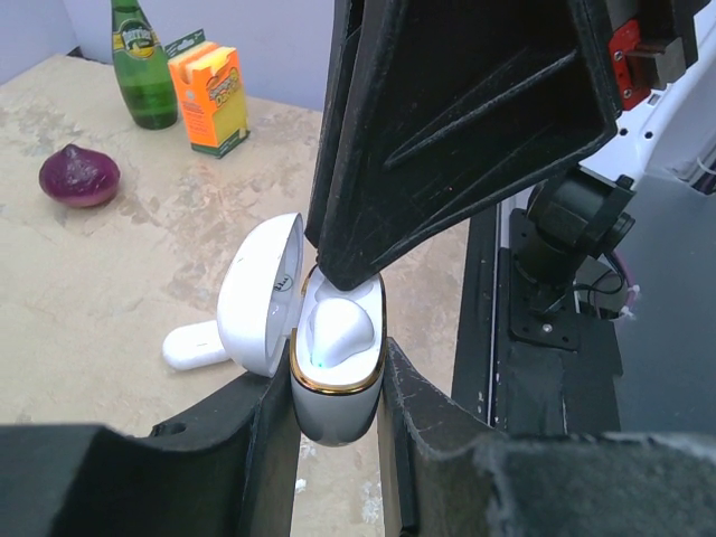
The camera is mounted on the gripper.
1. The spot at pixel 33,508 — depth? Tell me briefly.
Estimated at 3.0 centimetres.
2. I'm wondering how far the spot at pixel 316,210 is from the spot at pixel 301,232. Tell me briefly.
About 0.9 centimetres apart.
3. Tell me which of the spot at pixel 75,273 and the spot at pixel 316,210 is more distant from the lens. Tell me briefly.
The spot at pixel 75,273 is deeper.
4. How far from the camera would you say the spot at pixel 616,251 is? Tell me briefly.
53.3 centimetres or so.
